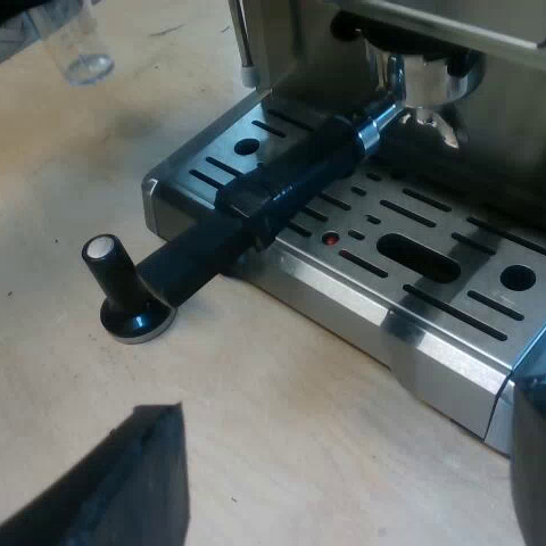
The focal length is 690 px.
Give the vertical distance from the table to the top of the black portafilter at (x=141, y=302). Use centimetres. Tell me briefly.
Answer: It reaches 16.3 cm.
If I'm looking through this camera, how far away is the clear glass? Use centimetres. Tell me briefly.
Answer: Somewhere near 51.1 cm.
